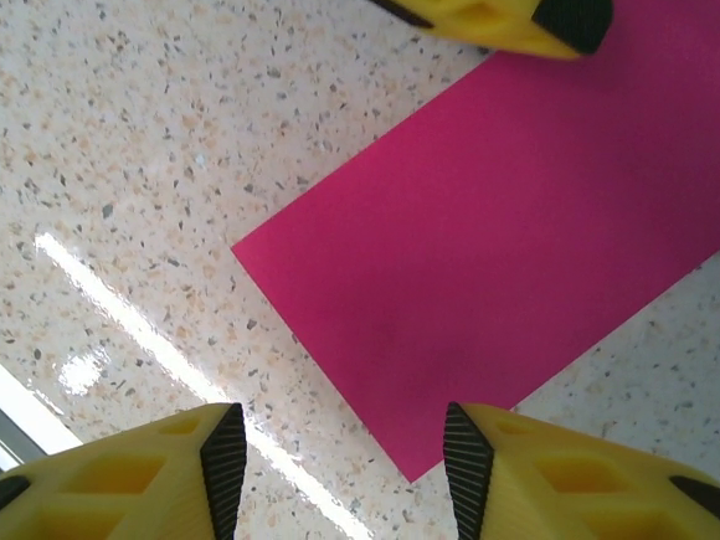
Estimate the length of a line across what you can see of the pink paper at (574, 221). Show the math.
Physical size ≈ 9.6 cm
Edges: (466, 77), (639, 308)
Size in the image = sqrt((639 - 466)^2 + (308 - 77)^2) = 289 px
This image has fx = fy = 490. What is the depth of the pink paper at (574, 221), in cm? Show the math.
Depth = focal length * physical size / size in the image = 490 * 9.6 / 289 = 16.3 cm
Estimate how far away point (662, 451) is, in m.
0.16
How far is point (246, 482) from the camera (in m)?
0.16
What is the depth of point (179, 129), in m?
0.16
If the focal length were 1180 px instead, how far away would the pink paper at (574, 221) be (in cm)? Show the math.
Depth = focal length * physical size / size in the image = 1180 * 9.6 / 289 = 39.2 cm
